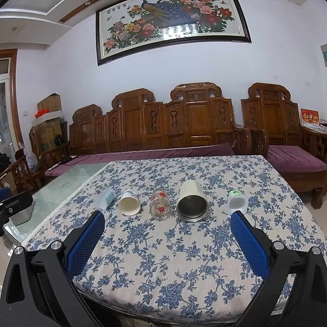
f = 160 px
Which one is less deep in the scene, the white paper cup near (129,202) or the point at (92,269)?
The point at (92,269).

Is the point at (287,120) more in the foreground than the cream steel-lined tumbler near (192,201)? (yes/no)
No.

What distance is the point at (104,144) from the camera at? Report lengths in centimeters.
Approx. 181.3 cm.

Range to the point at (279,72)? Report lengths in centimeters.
Approx. 111.0 cm.

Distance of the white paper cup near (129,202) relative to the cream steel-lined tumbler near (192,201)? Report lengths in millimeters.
Approx. 201 mm.

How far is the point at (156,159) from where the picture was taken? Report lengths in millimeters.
Approx. 957 mm.

